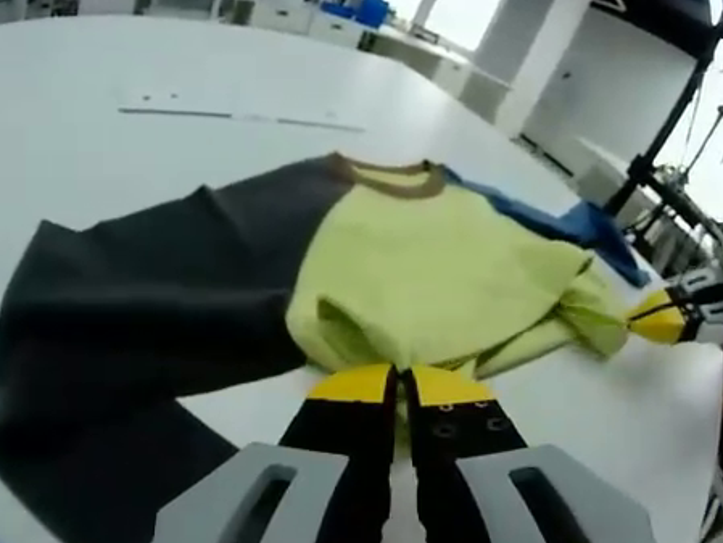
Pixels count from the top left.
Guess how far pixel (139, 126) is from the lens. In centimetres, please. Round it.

24

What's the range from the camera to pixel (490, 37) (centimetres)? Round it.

329

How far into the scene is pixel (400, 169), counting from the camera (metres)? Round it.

0.34

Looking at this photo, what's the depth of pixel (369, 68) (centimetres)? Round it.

70

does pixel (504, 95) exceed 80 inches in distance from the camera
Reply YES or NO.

YES

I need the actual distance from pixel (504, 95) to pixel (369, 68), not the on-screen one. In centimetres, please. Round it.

346

